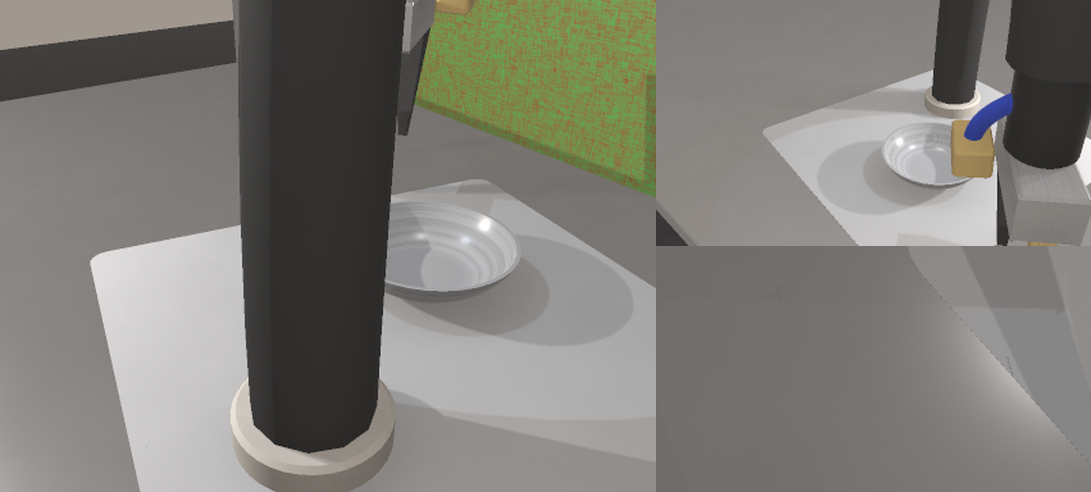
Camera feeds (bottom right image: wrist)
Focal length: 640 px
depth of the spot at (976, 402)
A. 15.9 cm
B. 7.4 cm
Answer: A.
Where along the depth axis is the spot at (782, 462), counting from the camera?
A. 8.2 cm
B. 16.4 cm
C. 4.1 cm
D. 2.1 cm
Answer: B.
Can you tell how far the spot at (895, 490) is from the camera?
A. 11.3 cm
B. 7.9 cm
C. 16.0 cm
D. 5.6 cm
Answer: C.
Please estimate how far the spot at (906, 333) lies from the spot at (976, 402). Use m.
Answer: 0.025 m
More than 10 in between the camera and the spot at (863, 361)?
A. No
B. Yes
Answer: A.
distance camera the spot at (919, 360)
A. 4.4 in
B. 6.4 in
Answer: B.
